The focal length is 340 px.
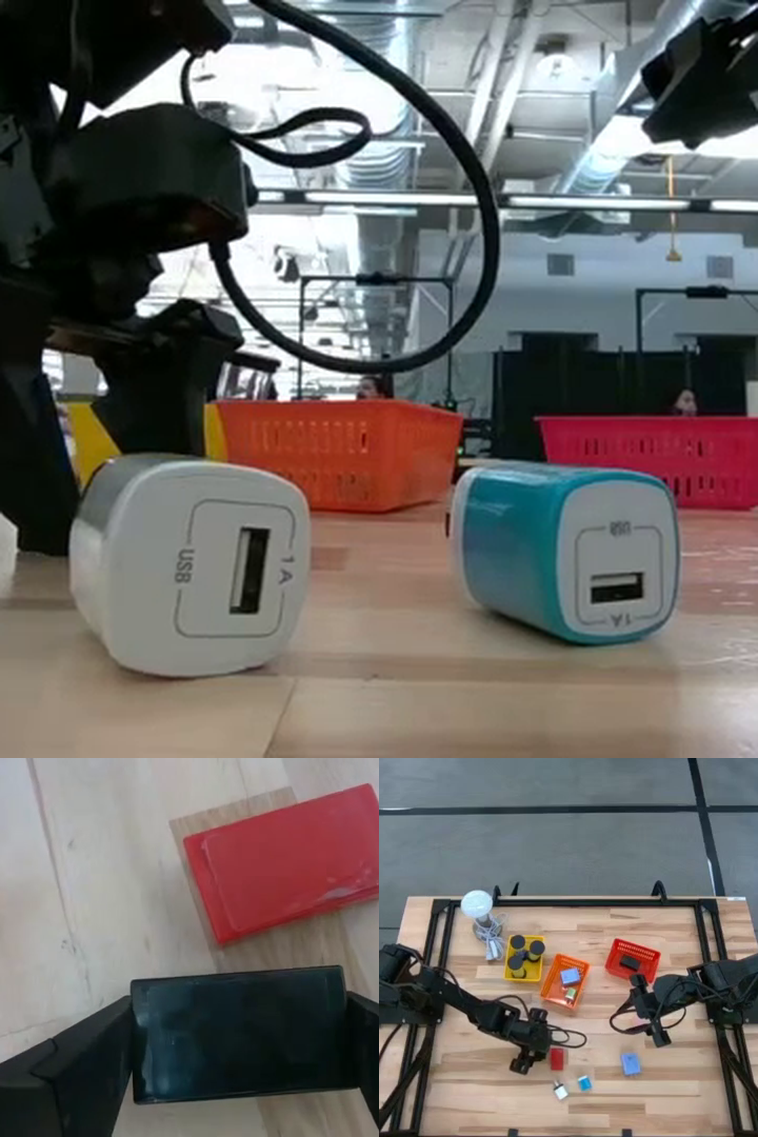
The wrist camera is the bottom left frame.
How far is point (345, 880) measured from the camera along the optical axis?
0.097m

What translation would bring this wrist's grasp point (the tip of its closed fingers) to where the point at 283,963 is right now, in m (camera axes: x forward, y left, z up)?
(0.003, -0.014, 0.015)

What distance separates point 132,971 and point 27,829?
0.064 meters

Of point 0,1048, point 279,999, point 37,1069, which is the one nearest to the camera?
point 37,1069

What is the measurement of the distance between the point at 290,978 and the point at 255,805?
0.065m

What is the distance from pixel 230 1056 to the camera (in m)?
0.092

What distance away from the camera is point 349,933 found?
0.365 ft

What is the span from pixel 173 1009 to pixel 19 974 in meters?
0.058

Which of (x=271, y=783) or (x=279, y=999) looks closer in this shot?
(x=279, y=999)

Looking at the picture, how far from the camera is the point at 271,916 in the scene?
0.097m

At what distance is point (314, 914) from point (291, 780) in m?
0.054

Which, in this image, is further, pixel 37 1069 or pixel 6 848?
pixel 6 848

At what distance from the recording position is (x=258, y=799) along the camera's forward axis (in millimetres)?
121

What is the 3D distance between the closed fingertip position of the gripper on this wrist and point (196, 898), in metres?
0.040

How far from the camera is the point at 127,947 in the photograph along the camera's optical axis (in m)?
0.116

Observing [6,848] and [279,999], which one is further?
[6,848]

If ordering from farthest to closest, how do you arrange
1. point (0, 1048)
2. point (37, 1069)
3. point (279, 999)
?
point (0, 1048)
point (279, 999)
point (37, 1069)

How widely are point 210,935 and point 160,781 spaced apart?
0.060 meters

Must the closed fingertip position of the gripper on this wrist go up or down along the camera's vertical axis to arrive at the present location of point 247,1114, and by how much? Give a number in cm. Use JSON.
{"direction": "down", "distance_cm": 3.2}

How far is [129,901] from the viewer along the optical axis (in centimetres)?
11.8

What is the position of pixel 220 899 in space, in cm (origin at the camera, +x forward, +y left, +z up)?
(9.9, -0.9, 1.4)

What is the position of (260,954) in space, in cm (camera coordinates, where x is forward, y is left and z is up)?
(11.2, -2.4, -0.2)

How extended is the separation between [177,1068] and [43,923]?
0.068 meters

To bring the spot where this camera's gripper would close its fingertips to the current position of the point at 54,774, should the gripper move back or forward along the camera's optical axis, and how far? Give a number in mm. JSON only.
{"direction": "forward", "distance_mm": 19}

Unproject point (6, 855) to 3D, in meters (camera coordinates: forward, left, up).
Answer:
(0.124, 0.064, 0.033)

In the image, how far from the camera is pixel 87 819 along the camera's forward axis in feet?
0.407

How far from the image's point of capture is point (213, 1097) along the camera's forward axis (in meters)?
0.091
